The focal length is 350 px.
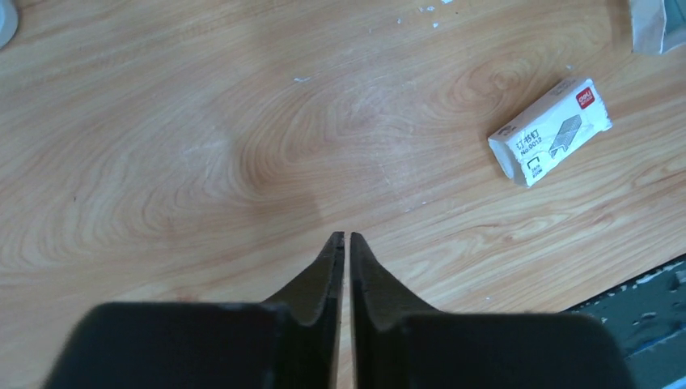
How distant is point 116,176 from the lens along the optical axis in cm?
15.1

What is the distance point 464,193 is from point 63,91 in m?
0.192

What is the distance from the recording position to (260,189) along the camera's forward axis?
16.8 centimetres

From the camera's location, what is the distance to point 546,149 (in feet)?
0.579

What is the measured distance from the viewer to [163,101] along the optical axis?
5.80 inches

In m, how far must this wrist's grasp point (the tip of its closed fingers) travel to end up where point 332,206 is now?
0.033

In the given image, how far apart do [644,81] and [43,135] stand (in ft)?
1.001

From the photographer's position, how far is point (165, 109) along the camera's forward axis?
148 mm

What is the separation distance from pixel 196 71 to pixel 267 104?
3.1cm

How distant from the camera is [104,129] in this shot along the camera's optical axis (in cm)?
14.5

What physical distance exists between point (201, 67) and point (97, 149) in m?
0.056

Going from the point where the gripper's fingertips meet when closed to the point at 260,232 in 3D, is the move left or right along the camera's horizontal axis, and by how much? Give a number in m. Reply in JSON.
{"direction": "left", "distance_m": 0.043}

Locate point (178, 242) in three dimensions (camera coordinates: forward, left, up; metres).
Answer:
(0.166, 0.082, -0.021)

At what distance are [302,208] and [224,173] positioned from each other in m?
0.041

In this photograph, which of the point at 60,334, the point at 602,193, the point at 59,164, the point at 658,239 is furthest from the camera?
the point at 658,239

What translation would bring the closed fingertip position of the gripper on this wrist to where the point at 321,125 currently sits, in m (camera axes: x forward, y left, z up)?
(0.016, 0.012, 0.052)

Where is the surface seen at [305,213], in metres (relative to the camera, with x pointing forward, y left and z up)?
(0.177, 0.022, -0.008)

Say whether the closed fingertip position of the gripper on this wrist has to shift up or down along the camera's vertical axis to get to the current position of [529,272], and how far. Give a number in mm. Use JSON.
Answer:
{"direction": "down", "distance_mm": 31}

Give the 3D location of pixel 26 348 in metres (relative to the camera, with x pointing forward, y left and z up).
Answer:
(0.164, 0.153, -0.071)

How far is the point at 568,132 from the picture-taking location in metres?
0.176

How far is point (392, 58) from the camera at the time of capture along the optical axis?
0.538ft

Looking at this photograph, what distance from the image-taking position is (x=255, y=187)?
16.7 centimetres

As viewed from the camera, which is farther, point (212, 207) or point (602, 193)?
point (602, 193)

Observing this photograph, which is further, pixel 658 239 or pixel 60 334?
pixel 658 239

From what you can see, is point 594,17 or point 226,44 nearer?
point 226,44

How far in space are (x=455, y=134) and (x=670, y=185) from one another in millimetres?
166

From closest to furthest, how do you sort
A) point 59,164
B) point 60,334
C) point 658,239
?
point 59,164
point 60,334
point 658,239
